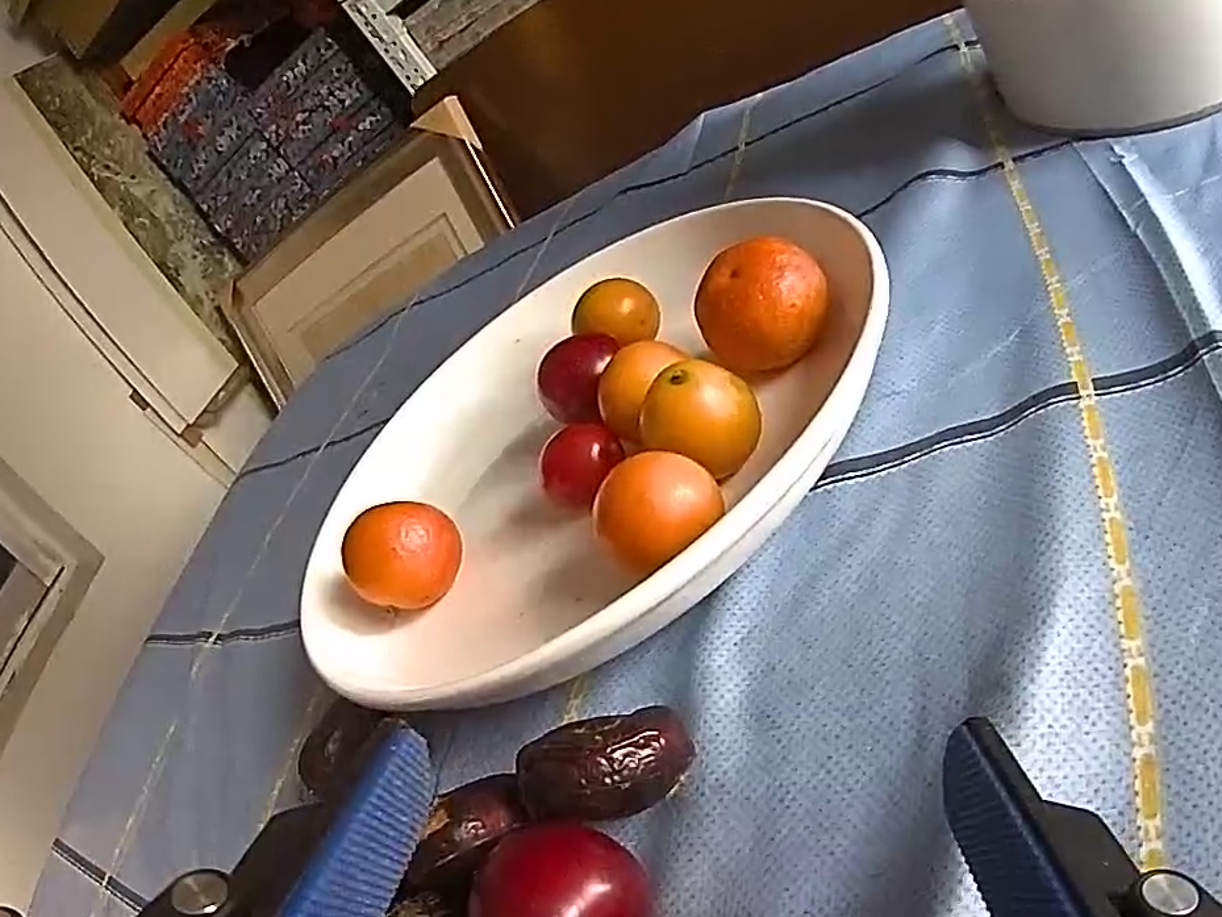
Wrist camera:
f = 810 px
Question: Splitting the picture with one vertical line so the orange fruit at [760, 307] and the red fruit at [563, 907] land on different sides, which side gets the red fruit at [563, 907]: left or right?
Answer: left

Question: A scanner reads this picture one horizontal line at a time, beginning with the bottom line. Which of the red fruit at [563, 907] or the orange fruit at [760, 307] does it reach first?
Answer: the red fruit

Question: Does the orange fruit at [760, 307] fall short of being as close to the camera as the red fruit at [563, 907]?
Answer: yes

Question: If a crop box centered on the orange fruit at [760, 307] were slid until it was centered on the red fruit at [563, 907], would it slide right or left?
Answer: left

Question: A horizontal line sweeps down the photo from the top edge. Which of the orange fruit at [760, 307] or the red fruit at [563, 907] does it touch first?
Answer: the orange fruit

